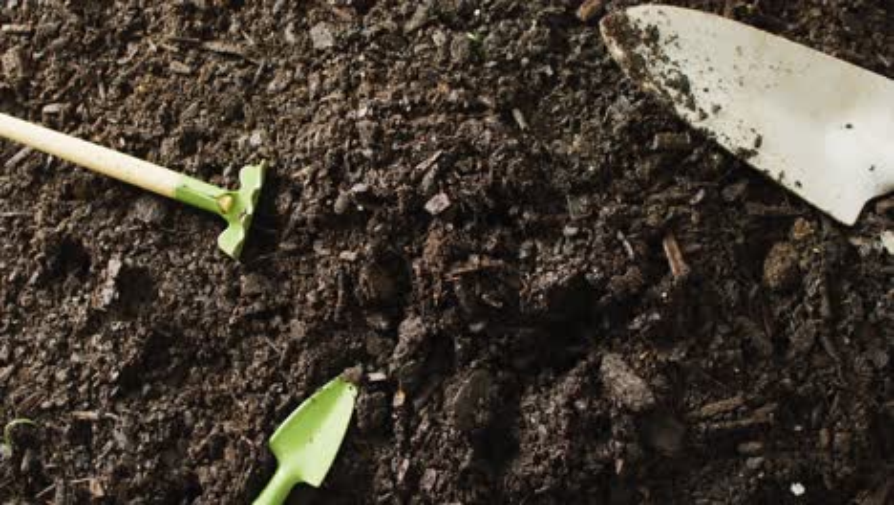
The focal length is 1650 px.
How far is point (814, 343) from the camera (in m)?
0.859
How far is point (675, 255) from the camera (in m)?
0.865
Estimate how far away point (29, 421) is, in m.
0.918
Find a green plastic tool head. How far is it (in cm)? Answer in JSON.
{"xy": [314, 433], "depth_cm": 87.2}
